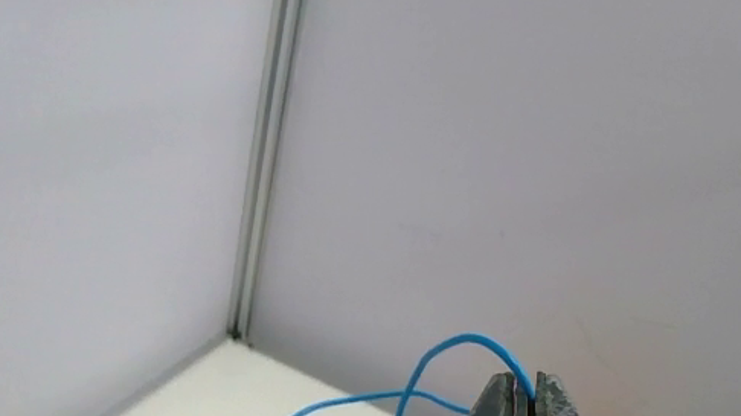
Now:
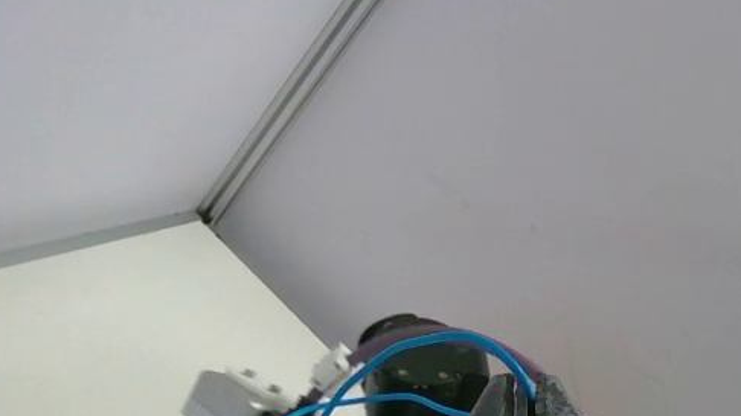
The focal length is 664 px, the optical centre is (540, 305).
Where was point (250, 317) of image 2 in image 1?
[298, 407]
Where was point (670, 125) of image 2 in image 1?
[579, 94]
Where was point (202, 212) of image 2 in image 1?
[230, 330]
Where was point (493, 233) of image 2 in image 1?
[470, 255]
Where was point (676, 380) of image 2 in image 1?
[690, 325]
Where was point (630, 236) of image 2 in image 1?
[589, 210]
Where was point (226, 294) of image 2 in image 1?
[271, 395]
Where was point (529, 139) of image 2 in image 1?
[463, 159]
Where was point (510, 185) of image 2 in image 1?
[465, 206]
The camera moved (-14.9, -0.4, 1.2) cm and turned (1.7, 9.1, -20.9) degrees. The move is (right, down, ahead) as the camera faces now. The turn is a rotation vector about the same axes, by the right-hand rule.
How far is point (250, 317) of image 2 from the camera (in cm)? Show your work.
In image 1: (298, 407)
Lens distortion: small
With the camera's turn undone = (298, 407) rotated by (-1.7, -9.1, 20.9) degrees = (145, 315)
Shift in x = 145 - 250 = -105 px
Pixels from centre = 145 - 540 = -395 px
Depth = (focal length * move right - pixels from centre * move ahead) / shift = (664 * (-14.9) - (-395) * 1.2) / (-105) = (-9893.6 - (-474)) / (-105) = -9419.6 / (-105) = 89.7 cm
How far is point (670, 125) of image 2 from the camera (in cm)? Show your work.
In image 1: (579, 94)
Lens distortion: small
With the camera's turn undone = (579, 94) rotated by (-1.7, -9.1, 20.9) degrees = (544, 125)
Shift in x = 544 - 670 = -126 px
Pixels from centre = 544 - 540 = 4 px
Depth = (focal length * move right - pixels from centre * move ahead) / shift = (664 * (-14.9) - 4 * 1.2) / (-126) = (-9893.6 - 4.8) / (-126) = -9898.4 / (-126) = 78.6 cm
